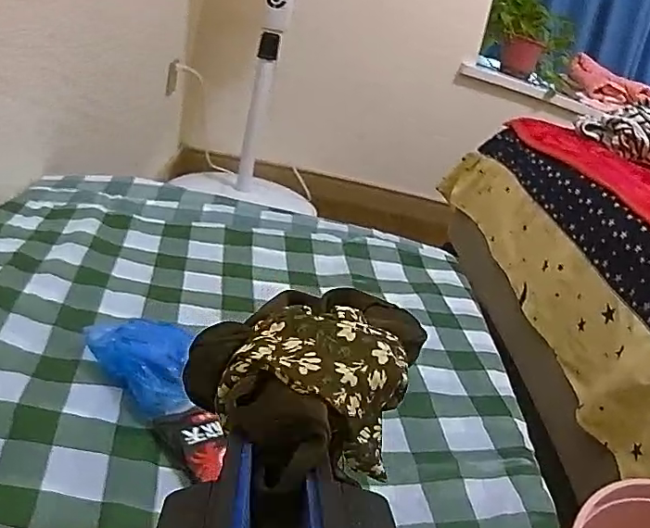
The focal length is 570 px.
The image puts the spot at pixel x=331, y=521 at a depth of 0.3 feet.
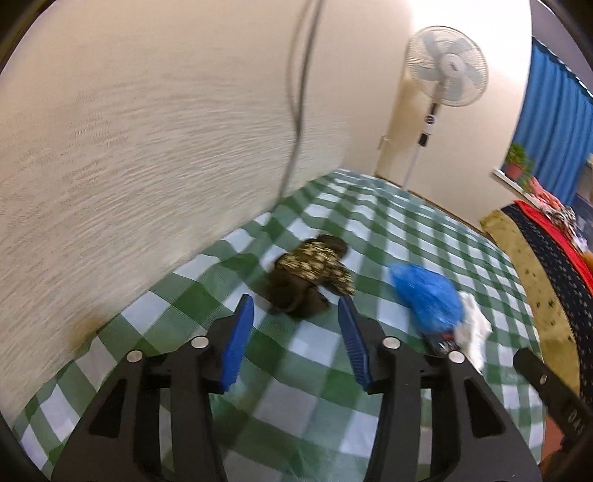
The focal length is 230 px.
The image puts the spot at pixel x=219, y=390 at a depth of 0.2 feet.
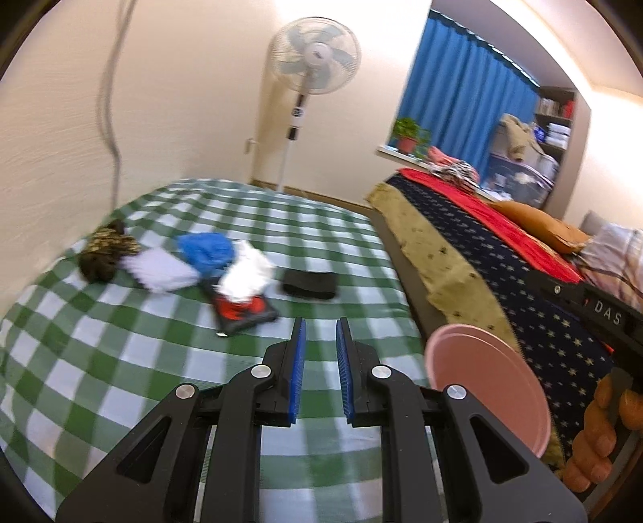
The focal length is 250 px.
The image puts the spot at pixel x=399, y=330 at a depth of 0.9 feet.
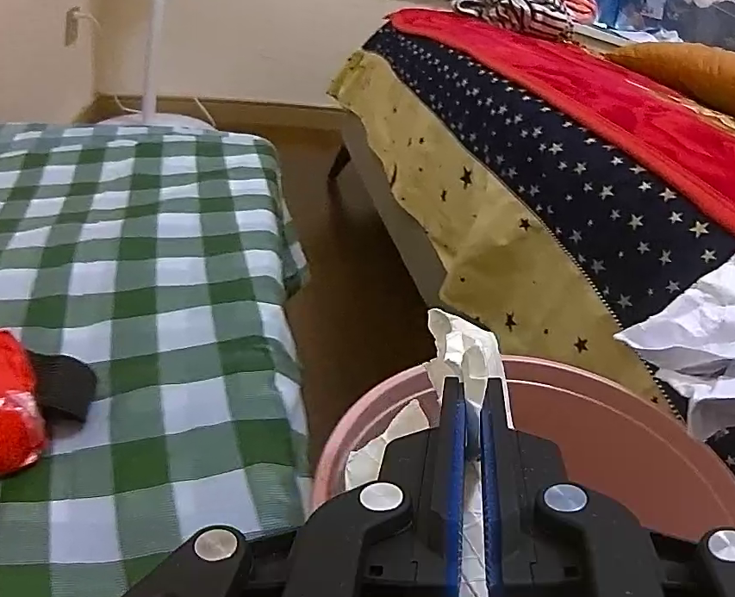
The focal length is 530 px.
The image puts the spot at pixel x=307, y=228 at a depth of 3.8 feet.
